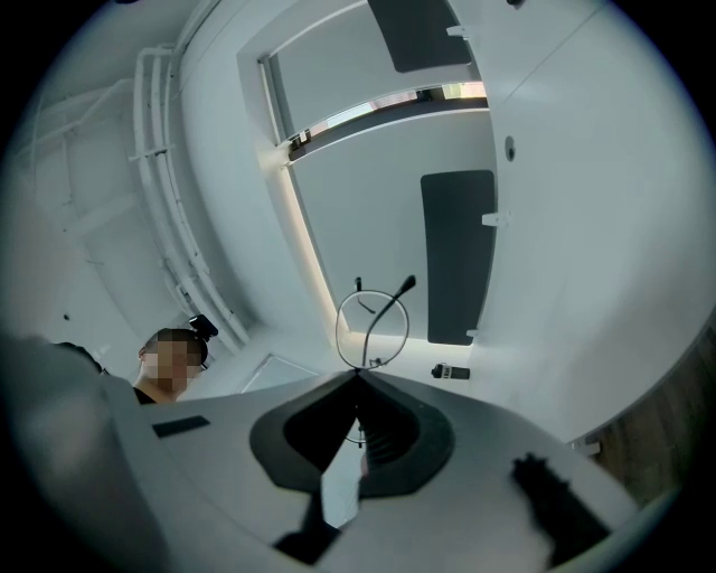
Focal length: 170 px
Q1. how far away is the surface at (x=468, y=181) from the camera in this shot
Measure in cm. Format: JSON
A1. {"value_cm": 42.5}

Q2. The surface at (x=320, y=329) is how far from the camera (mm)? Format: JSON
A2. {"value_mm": 1319}

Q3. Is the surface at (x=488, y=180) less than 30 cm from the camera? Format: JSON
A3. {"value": false}

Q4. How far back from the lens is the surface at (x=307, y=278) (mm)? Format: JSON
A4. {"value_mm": 1103}

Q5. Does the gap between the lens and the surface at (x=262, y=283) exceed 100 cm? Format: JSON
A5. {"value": true}

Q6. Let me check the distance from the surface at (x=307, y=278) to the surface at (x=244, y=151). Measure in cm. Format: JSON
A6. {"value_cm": 87.6}

